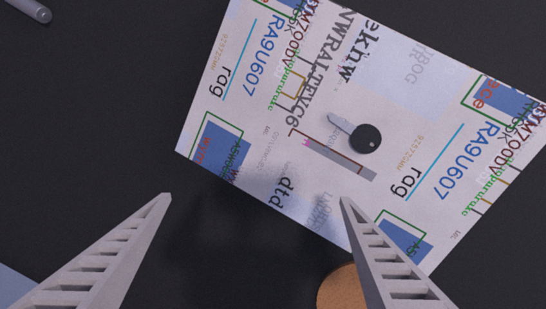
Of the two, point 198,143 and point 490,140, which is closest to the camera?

point 490,140

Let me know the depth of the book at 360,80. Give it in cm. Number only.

17.6

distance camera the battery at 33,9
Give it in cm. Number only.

23.9

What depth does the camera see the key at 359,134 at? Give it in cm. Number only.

18.0

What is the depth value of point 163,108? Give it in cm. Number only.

24.7

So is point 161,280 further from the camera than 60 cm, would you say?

nope

